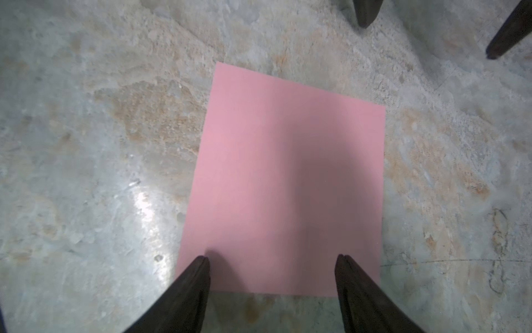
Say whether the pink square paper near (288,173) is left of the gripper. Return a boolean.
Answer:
False
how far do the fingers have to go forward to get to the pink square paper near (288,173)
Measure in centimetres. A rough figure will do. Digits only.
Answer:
4
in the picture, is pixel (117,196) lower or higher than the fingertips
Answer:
Higher
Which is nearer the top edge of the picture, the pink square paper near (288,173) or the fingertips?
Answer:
The pink square paper near (288,173)
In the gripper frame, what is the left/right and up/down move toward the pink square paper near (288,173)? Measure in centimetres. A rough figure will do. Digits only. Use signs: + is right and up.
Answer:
(1, 3)
